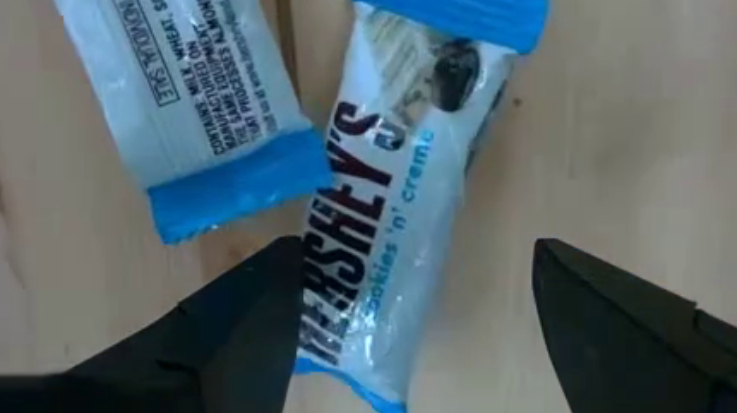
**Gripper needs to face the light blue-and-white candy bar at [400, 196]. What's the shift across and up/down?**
0.5 centimeters left / 1.6 centimeters up

